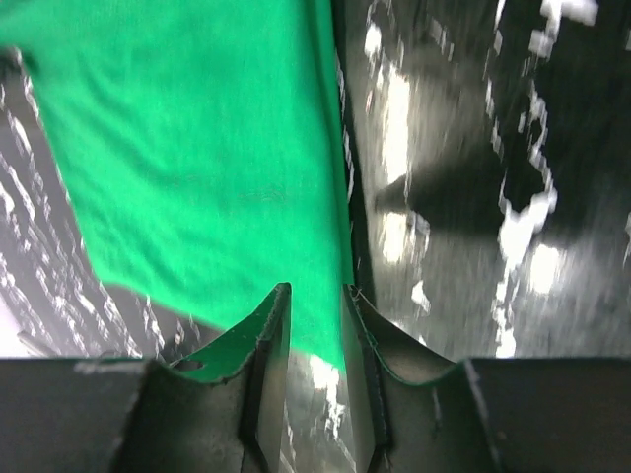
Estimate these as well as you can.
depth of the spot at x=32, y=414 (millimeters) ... 31
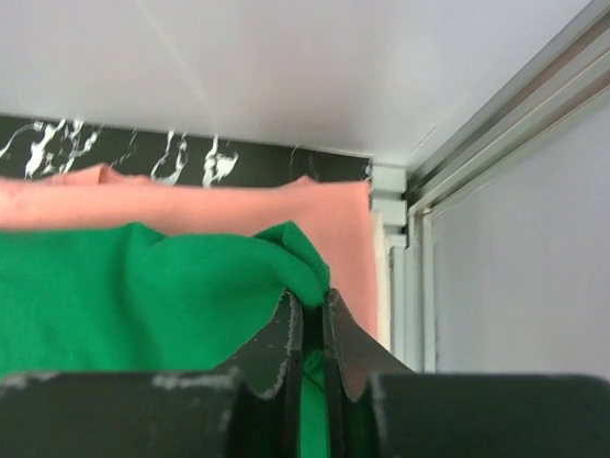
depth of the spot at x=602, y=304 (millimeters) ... 190
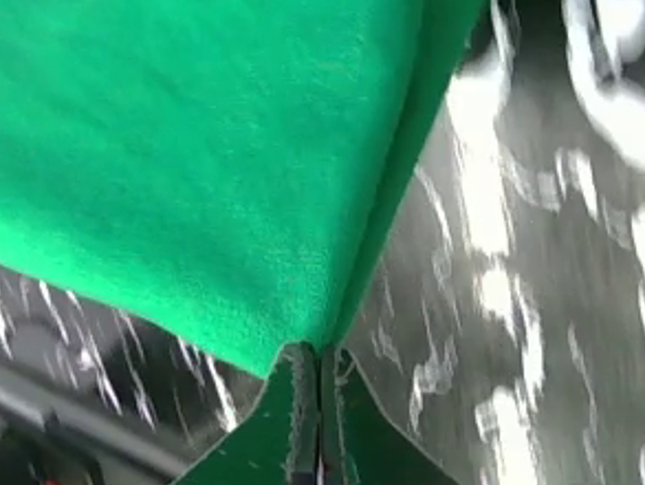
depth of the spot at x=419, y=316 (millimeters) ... 282
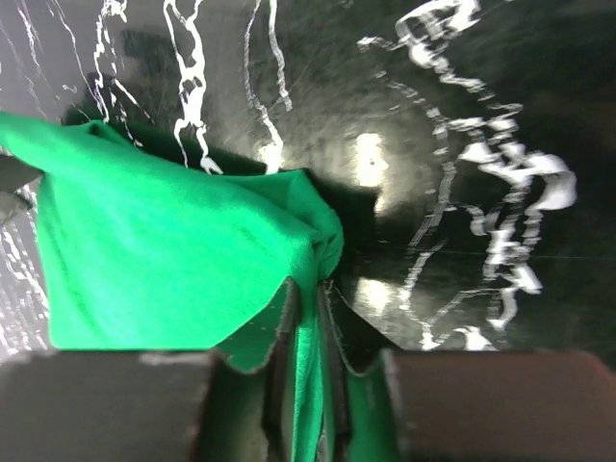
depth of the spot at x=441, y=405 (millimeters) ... 33
